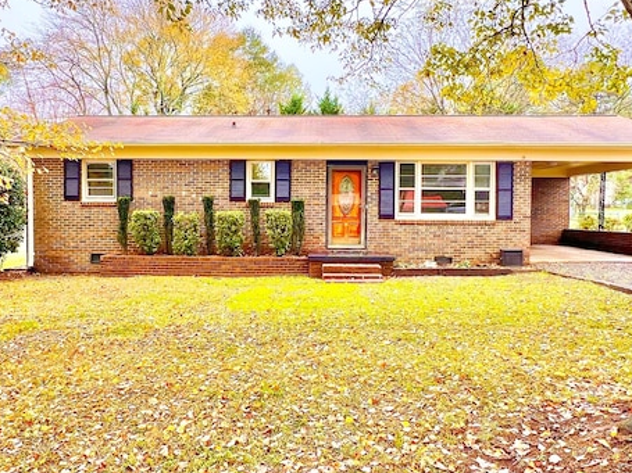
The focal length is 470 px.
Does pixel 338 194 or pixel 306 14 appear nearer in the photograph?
pixel 306 14

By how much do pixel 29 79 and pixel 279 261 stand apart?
18.1m

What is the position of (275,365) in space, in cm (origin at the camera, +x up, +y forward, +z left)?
(-127, 462, 40)

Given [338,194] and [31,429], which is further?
[338,194]

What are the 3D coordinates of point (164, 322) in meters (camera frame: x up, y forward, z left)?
(-1.15, 6.25, 2.03)

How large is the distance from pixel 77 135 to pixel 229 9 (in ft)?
11.9

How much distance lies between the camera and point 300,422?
3.46m

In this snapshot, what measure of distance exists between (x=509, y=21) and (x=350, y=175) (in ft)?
19.7

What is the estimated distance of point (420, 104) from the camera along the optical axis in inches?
957

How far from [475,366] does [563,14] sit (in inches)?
169

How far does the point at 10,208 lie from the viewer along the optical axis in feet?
33.4

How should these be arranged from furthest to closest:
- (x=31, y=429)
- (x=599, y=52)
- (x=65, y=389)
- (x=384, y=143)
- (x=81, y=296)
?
1. (x=384, y=143)
2. (x=81, y=296)
3. (x=599, y=52)
4. (x=65, y=389)
5. (x=31, y=429)

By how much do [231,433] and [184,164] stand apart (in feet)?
29.4

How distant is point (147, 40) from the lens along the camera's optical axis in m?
22.4

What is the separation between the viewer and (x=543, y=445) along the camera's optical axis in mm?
3073

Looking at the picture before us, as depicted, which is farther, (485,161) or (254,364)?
(485,161)

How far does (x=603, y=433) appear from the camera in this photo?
3.15 metres

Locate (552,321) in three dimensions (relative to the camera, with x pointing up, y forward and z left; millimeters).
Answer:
(-1086, 6156, -3020)

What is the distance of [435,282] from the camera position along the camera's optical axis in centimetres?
946

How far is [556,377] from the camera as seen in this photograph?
421 centimetres

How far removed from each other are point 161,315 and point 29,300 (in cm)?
286

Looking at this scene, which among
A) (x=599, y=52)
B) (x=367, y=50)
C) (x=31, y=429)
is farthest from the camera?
(x=367, y=50)

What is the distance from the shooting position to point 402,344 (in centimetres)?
523
